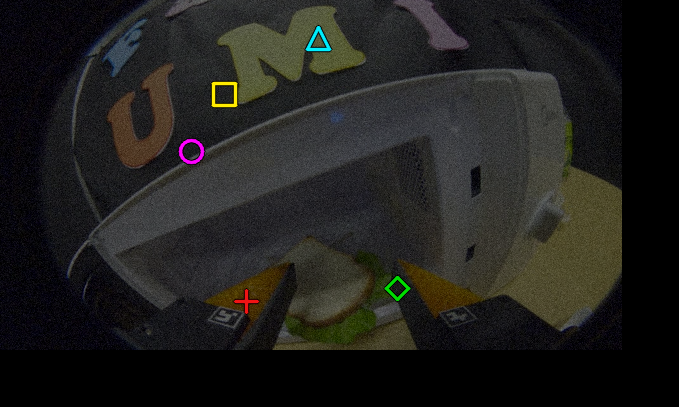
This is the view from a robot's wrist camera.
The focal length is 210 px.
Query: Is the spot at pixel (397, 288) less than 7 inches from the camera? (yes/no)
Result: yes
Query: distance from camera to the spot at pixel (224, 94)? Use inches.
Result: 18 inches
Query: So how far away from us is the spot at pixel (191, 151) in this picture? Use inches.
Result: 19 inches
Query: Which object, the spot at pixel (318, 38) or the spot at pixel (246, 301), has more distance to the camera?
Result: the spot at pixel (318, 38)
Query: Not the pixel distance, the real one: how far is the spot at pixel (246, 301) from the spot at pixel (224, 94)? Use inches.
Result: 21 inches
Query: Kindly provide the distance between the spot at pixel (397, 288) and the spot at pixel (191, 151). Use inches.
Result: 22 inches
